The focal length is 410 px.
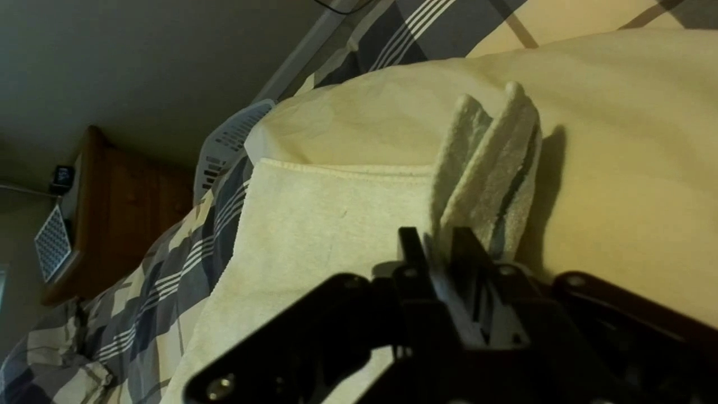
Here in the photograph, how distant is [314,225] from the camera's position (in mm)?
351

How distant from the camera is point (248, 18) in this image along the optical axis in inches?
66.75

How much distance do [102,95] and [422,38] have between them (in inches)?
67.23

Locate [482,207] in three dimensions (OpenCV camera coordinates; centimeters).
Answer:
(5.5, 0.1, 18.8)

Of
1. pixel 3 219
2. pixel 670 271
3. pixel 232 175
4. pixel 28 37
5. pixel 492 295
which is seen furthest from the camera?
pixel 3 219

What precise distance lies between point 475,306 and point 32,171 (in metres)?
2.23

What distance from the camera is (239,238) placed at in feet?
1.34

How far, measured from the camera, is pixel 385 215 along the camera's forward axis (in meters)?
0.30

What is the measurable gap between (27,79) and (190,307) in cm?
148.3

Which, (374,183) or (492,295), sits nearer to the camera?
(492,295)

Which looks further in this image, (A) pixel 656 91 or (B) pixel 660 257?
(A) pixel 656 91

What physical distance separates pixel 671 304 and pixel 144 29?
6.007 ft

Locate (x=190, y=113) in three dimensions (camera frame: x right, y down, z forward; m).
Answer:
(-0.793, -0.427, 1.909)

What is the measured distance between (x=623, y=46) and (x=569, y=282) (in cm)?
19.8

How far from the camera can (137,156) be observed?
1897mm

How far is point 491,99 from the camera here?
0.924ft

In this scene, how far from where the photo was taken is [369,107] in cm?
37.9

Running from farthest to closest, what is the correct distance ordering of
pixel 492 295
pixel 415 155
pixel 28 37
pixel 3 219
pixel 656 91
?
1. pixel 3 219
2. pixel 28 37
3. pixel 415 155
4. pixel 656 91
5. pixel 492 295

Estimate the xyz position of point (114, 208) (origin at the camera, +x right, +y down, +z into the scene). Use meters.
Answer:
(-0.980, 0.013, 1.630)

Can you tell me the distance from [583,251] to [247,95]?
1.96m

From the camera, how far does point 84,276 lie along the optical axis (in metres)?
1.52

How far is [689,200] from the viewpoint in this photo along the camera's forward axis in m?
0.18

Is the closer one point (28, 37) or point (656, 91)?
point (656, 91)
